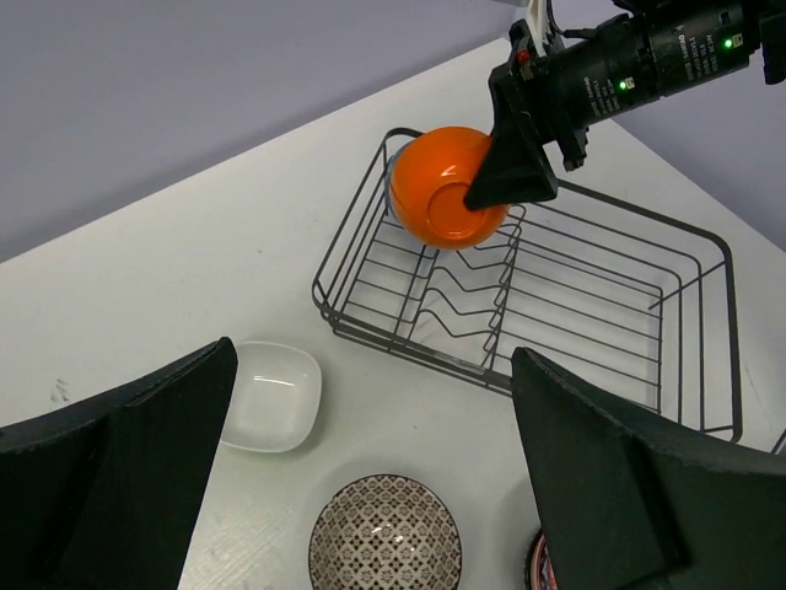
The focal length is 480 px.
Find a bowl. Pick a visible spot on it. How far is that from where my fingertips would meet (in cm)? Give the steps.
Where the fingertips would meet: at (372, 355), depth ≈ 14.9 cm
Bowl: at (276, 392), depth ≈ 48.9 cm
Ahead = object depth - fingertip depth = 48.9 - 14.9 = 34.0 cm
Right of the fingertips ≈ -11.0 cm
Down from the fingertips ≈ 7.9 cm
Distance = sqrt(ahead^2 + right^2 + down^2) = sqrt(34.0^2 + (-11.0)^2 + 7.9^2) = 36.6 cm
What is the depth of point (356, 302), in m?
0.551
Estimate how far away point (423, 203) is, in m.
0.413
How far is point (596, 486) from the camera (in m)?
0.086
